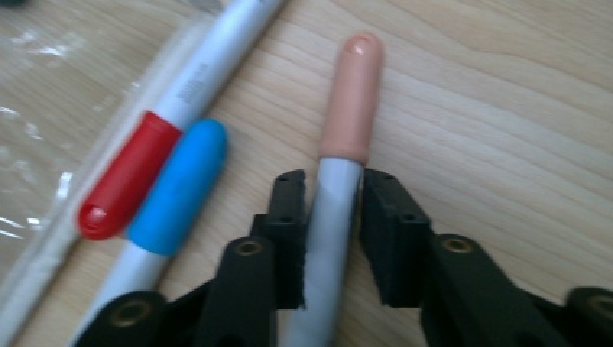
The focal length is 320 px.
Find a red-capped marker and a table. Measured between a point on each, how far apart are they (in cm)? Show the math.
Red-capped marker: at (126, 187), depth ≈ 10.5 cm
Table: at (506, 109), depth ≈ 11.4 cm
Gap across the image ≈ 13.7 cm
Depth gap = 11.4 - 10.5 = 0.9 cm
Distance = √(gap across the image² + depth gap²) = √(13.7² + 0.9²) = 13.7 cm
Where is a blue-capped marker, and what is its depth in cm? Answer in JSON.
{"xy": [177, 188], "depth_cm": 10.2}
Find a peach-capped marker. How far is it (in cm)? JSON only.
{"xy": [340, 166], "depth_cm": 8.6}
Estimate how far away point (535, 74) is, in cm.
11.6
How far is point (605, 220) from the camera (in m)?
0.106
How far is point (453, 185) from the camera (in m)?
0.112
